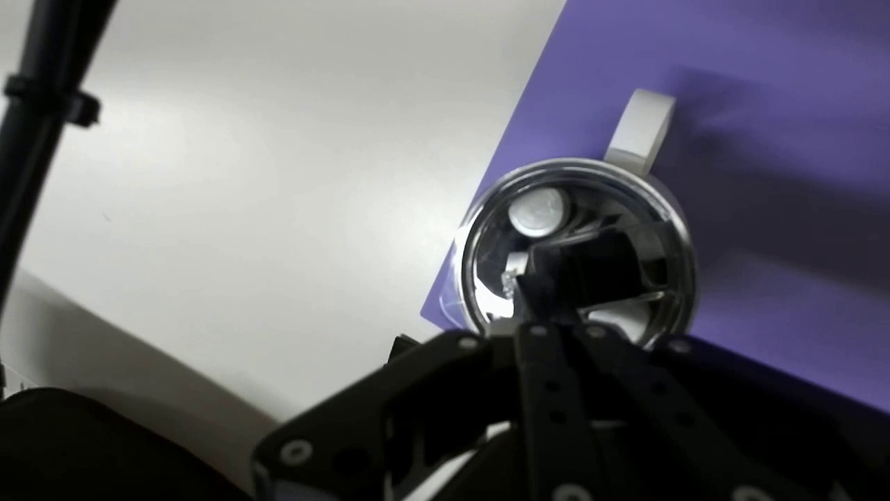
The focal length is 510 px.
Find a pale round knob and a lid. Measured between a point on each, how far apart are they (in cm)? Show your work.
Pale round knob: pixel (538, 213), depth: about 18.5 cm
Lid: pixel (590, 182), depth: about 17.6 cm
Gap in the image plane: about 1.9 cm
Depth gap = 18.5 - 17.6 = 0.9 cm
Total distance = sqrt(gap in the image plane^2 + depth gap^2) = sqrt(1.9^2 + 0.9^2) = 2.1 cm
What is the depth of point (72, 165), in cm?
43.9
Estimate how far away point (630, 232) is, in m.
0.170
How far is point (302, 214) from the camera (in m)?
0.350
